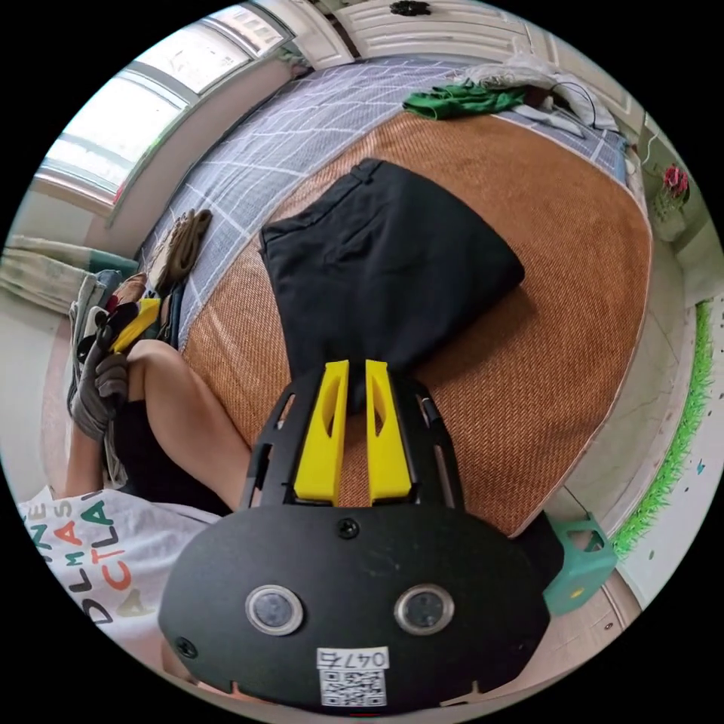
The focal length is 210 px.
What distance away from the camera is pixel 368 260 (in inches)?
12.41

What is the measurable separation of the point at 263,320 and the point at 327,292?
17.6 cm

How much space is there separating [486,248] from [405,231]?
12.0 centimetres

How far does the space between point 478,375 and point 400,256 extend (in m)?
0.205

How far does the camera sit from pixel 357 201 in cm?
32.2

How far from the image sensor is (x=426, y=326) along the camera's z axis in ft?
0.895

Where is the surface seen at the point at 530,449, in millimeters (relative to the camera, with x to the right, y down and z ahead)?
(240, 116, 239)

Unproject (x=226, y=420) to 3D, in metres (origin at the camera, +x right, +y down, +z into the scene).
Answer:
(-0.301, 0.111, 0.400)

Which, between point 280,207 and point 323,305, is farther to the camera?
point 280,207

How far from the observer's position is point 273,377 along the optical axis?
1.288ft

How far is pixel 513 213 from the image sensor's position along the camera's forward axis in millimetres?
274

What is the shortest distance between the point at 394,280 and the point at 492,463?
30.0 centimetres

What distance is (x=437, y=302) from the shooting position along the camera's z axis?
266mm

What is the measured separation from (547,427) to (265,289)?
58.6cm

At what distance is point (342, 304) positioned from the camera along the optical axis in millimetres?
326

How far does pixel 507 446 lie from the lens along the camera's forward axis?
25.0 centimetres

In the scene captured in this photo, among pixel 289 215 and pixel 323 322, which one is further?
pixel 289 215

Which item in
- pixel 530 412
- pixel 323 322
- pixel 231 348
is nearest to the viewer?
pixel 530 412

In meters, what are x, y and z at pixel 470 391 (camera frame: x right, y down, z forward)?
(0.149, 0.030, 0.277)

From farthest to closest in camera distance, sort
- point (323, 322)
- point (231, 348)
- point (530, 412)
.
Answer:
point (231, 348) → point (323, 322) → point (530, 412)

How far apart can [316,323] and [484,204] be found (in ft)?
1.284

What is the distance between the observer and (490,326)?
0.909 feet

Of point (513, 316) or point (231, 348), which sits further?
point (231, 348)
